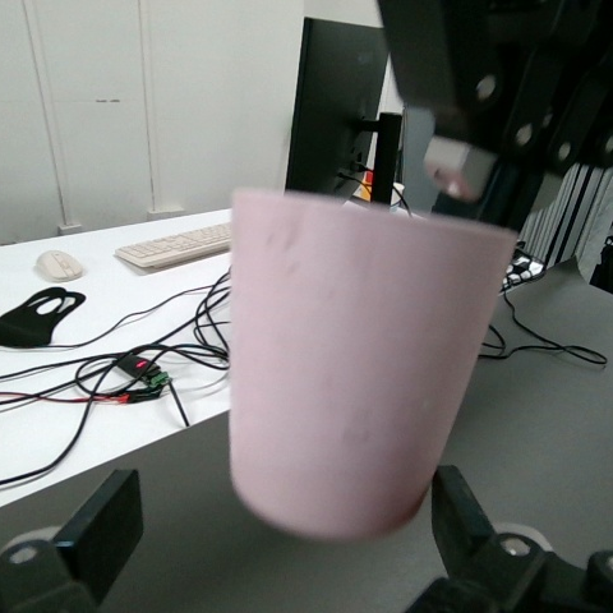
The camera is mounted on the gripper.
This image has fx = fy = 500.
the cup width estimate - 0.057m
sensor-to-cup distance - 0.105m
